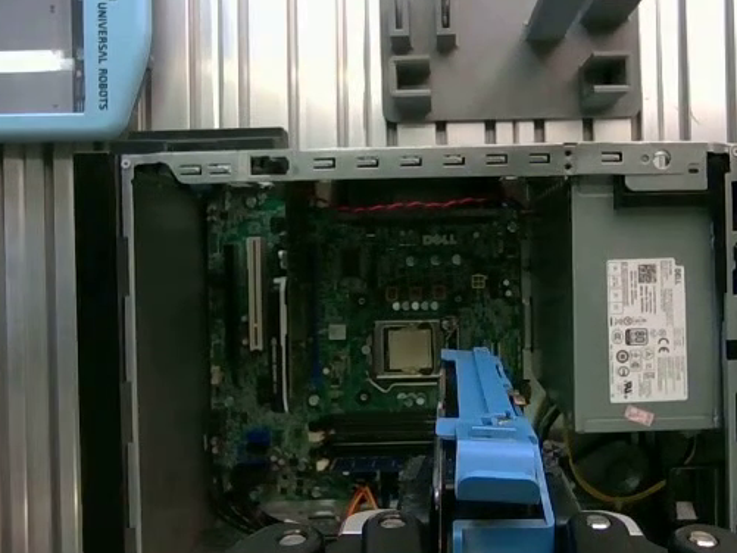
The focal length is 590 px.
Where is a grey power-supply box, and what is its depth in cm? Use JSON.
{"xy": [643, 319], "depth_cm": 31.5}
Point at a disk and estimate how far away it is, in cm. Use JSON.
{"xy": [486, 430], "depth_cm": 15.1}
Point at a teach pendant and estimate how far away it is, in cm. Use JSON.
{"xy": [59, 11], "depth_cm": 43.2}
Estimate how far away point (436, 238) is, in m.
0.45
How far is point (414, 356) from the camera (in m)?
0.45
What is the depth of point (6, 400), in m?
0.47
